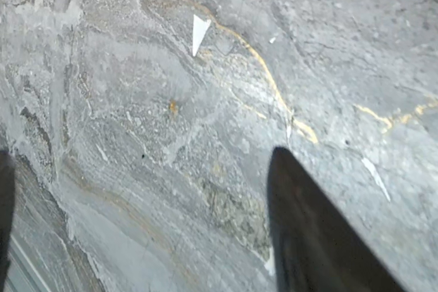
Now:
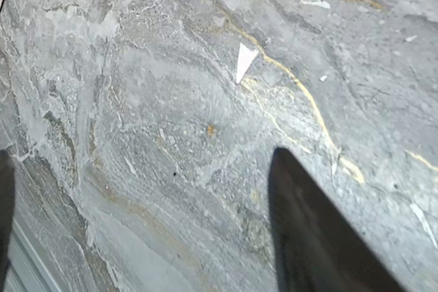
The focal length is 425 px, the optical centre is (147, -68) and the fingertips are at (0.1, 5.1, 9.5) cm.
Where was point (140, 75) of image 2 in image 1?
[105, 59]
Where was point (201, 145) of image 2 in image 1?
[165, 123]
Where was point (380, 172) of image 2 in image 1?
[332, 130]
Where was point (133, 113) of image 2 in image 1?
[101, 99]
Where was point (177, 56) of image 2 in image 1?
[137, 35]
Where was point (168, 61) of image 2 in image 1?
[129, 42]
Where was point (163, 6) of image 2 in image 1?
out of view
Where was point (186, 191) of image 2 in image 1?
[155, 172]
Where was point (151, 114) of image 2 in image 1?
[117, 97]
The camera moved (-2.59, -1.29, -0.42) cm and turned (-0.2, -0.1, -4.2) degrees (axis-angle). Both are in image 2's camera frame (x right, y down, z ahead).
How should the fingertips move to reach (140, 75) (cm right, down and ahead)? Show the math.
Same point in image 1: (105, 59)
Lens distortion: small
Corrected for the turn = (105, 59) rotated by (0.2, 0.1, 4.2) degrees = (97, 54)
Parallax in x = 97 - 140 = -43 px
Pixels from centre = 97 - 147 = -50 px
Depth = (focal length × move right - pixels from centre × move ahead) / parallax = (425 × (-2.59) - (-50) × (-0.42)) / (-43) = (-1100.75 - 21) / (-43) = -1121.75 / (-43) = 26.1 cm
Right of the camera ≈ -0.4 cm
Down from the camera ≈ 8.1 cm
From the fingertips = (right, down, depth) - fingertips = (-0.4, 8.1, 26.1) - (0.1, 5.1, 9.5) = (-0.5, 3.0, 16.6) cm
Between the fingers? no
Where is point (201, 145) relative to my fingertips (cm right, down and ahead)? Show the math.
Same point in image 1: (165, 123)
Lens distortion: small
Corrected for the turn = (165, 123) rotated by (0.2, 0.1, 4.2) degrees = (152, 122)
Parallax in x = 152 - 201 = -49 px
Pixels from centre = 152 - 147 = 5 px
Depth = (focal length × move right - pixels from centre × move ahead) / parallax = (425 × (-2.59) - 5 × (-0.42)) / (-49) = (-1100.75 - (-2.1)) / (-49) = -1098.65 / (-49) = 22.4 cm
Right of the camera ≈ 2.8 cm
Down from the camera ≈ 10.5 cm
From the fingertips = (right, down, depth) - fingertips = (2.8, 10.5, 22.4) - (0.1, 5.1, 9.5) = (2.7, 5.4, 12.9) cm
Between the fingers? no
